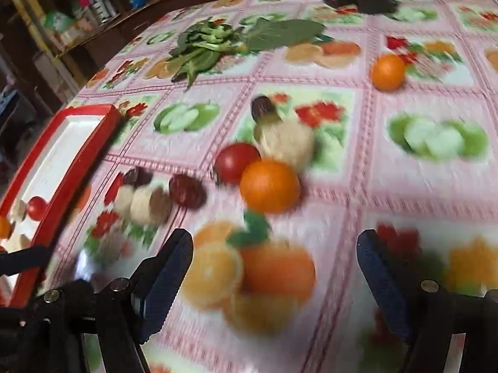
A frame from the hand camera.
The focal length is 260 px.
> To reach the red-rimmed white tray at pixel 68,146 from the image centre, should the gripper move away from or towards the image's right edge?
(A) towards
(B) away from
(B) away from
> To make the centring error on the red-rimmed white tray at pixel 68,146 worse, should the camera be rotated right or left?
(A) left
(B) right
(B) right
